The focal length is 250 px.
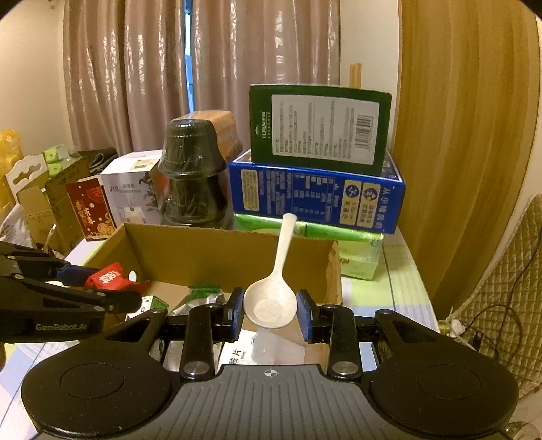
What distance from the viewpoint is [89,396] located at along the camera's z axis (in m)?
0.04

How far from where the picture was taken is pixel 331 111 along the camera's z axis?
0.31 metres

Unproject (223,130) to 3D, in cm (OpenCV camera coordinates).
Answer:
(-8.2, -18.2, 41.3)

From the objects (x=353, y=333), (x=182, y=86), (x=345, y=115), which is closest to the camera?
(x=353, y=333)

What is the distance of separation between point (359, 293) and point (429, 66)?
50.7cm

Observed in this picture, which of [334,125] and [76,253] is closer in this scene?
[334,125]

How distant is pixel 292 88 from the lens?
30.6 cm

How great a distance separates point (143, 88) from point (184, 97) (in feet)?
0.97

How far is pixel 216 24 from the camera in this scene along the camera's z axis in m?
1.00

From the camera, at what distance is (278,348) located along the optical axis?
0.986ft

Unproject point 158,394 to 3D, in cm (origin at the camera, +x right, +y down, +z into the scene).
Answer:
(-2.5, 3.5, 4.4)

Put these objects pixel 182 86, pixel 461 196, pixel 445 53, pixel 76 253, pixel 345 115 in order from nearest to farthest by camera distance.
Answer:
pixel 345 115 → pixel 445 53 → pixel 76 253 → pixel 461 196 → pixel 182 86

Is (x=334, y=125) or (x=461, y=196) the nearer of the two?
(x=334, y=125)

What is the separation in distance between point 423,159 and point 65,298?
66.3cm

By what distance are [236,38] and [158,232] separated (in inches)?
47.18

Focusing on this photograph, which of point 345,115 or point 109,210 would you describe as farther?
point 109,210

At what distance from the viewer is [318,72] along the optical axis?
3.581 ft

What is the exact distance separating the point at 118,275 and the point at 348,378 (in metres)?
0.20

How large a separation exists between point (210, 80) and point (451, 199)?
1.28m

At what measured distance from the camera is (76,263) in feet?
1.52

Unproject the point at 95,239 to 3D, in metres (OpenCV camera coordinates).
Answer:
(-0.443, 0.012, 0.528)

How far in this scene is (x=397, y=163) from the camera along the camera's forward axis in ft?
1.73

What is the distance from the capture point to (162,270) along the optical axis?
0.41m
